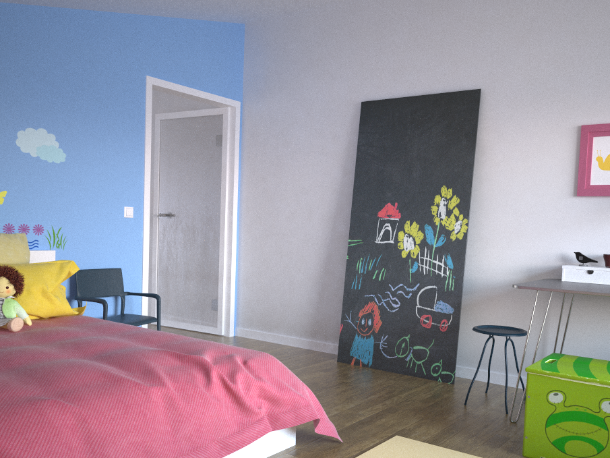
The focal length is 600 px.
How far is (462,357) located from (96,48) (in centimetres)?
338

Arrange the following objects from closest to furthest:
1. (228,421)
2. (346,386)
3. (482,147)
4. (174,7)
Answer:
1. (228,421)
2. (346,386)
3. (482,147)
4. (174,7)

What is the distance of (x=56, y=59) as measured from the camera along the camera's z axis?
4.07 m

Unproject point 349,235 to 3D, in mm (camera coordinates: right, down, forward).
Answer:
(344, 48, 4612)

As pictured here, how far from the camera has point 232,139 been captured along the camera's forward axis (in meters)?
5.44

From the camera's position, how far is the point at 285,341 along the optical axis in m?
5.13

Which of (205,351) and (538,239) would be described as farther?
(538,239)

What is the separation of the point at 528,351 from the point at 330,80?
2.59m

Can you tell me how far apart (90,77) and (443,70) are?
8.15 feet

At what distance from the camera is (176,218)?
5784 mm

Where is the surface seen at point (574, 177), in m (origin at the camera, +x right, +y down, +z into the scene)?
(1.70, -0.33, 3.76)

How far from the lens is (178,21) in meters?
4.89

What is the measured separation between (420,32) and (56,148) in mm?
2688

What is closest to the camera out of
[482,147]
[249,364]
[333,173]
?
[249,364]

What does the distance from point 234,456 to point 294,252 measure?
9.14ft

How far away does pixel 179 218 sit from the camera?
5.77 metres

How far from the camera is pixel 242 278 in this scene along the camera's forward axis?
5463 mm

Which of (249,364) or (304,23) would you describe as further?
(304,23)

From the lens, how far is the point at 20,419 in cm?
178

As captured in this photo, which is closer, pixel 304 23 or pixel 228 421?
pixel 228 421

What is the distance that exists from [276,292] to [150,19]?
239 centimetres

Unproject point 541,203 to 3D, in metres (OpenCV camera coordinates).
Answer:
(1.54, -0.17, 3.88)

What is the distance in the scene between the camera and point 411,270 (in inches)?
168
